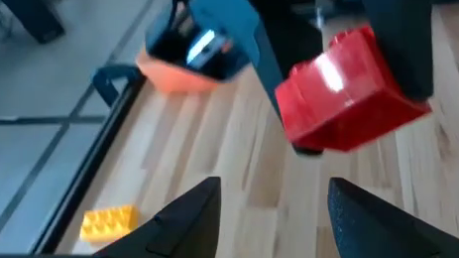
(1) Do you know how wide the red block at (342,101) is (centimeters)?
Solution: ~3.1 centimetres
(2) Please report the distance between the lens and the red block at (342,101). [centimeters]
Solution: ~8.0 centimetres
